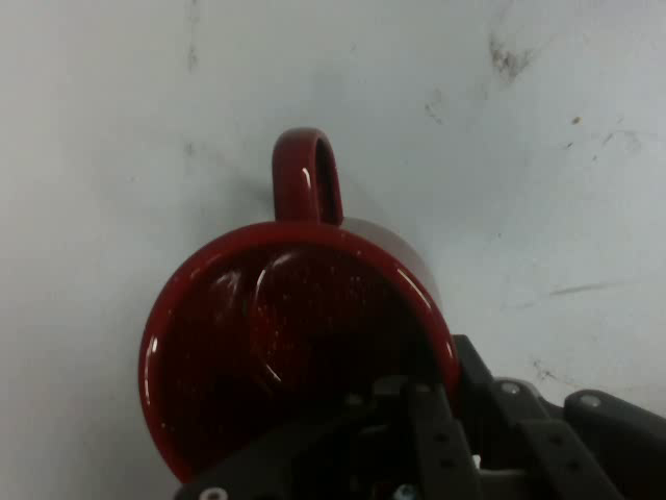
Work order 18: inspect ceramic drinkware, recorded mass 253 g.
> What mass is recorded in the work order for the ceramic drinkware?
The recorded mass is 253 g.
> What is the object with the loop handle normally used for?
Drinking hot beverages
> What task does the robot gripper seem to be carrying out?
It seems to be reaching for or grasping a red mug by its rim.
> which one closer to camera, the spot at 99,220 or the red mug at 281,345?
red mug at 281,345
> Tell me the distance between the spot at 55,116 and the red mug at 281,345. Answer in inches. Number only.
6.7
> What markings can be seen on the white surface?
The white surface has scattered dark smudges, scuffs and small specks.
